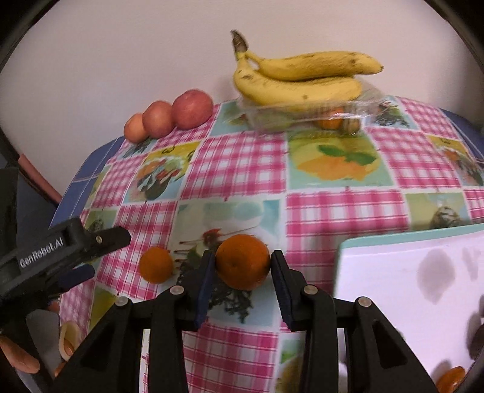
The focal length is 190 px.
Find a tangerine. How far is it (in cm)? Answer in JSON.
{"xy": [242, 258], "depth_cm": 11.0}
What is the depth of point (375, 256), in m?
0.12
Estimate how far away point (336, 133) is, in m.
0.20
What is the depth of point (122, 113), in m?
0.39
